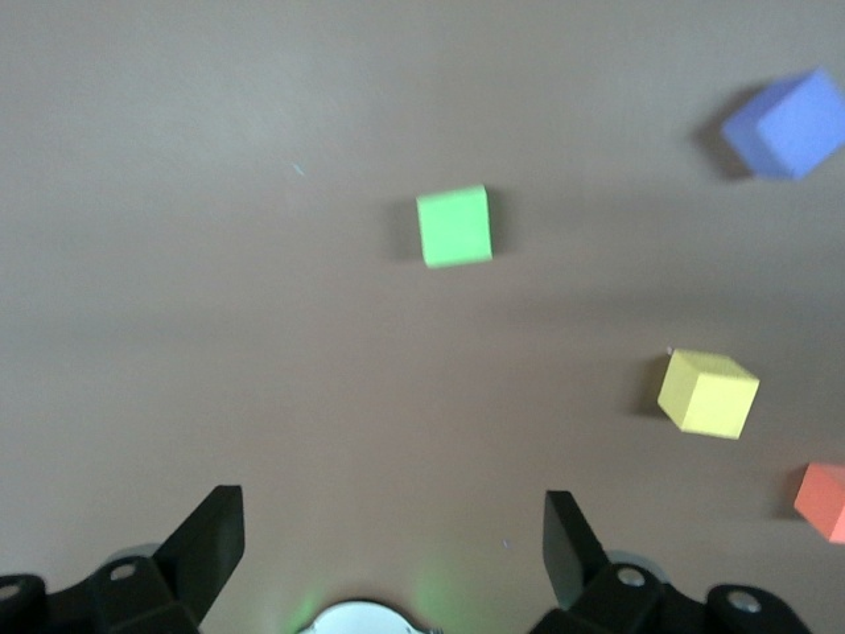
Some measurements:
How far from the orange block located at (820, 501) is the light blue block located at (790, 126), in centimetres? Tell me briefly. Just about 40.8 centimetres.
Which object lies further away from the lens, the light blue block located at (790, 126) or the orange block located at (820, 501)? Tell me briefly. Farther: the orange block
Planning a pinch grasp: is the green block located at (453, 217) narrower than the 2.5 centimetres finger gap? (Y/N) N
